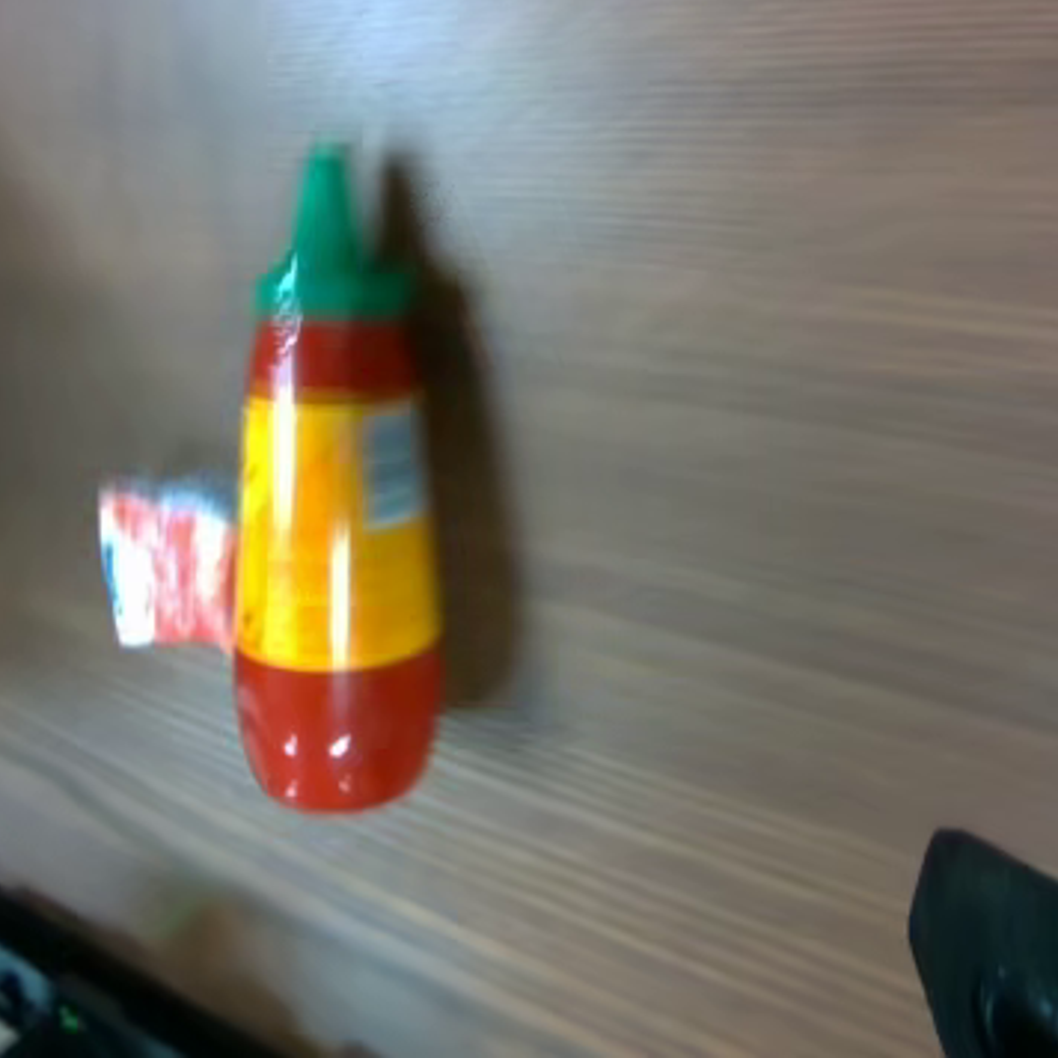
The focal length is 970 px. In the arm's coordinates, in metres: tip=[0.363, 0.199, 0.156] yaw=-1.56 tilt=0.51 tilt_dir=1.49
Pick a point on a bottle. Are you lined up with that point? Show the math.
Bottle: pixel (334, 610)
Going straight down, the gripper lands at: (796, 433)
Offset right in the image ≈ -0.105 m
Offset up in the image ≈ -0.053 m
Image right, in the arm's axes = (cos(yaw), sin(yaw)) = (cos(-1.56), sin(-1.56)) = (0.011, -1.000)
Image up, in the arm's axes = (-sin(yaw), cos(yaw)) = (1.000, 0.011)
Move = offset right · image right + offset up · image up = -0.105 · (0.011, -1.000) + (-0.053) · (1.000, 0.011) = (-0.054, 0.104) m
Goal = tip + move = (0.363, 0.199) + (-0.054, 0.104) = (0.309, 0.303) m
Distance to move = √((-0.054)² + 0.104²) = 0.117 m
Lined up (within 0.02 m)? 0.117 ≥ 0.02, so no
